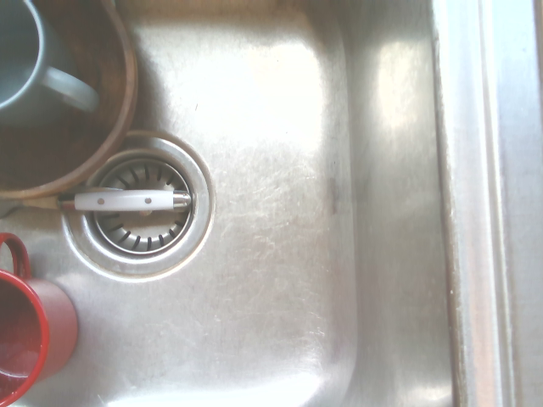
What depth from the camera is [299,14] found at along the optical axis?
0.416 m

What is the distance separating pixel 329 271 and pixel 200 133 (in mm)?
152

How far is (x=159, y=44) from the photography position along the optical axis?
1.371ft

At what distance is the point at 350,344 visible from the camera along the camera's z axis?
0.401 m

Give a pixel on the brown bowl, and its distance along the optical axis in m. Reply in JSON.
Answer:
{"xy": [109, 94], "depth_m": 0.392}

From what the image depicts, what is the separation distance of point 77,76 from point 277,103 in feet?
0.504

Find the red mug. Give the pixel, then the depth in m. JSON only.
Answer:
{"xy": [35, 336], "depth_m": 0.390}

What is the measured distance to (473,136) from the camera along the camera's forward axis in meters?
0.208

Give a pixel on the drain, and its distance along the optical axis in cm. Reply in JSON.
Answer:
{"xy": [144, 233], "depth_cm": 41.8}

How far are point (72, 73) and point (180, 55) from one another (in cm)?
8.5

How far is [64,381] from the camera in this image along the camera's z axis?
1.324 ft

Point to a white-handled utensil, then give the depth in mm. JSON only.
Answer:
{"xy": [128, 199], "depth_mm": 404}

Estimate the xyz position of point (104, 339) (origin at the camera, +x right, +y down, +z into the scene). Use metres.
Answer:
(-0.131, 0.110, 0.406)

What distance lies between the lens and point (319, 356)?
405mm

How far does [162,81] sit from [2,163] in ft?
0.446

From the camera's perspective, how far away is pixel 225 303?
408 mm

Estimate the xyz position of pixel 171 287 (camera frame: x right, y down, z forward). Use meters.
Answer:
(-0.080, 0.070, 0.408)

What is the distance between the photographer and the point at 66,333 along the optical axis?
1.252 feet
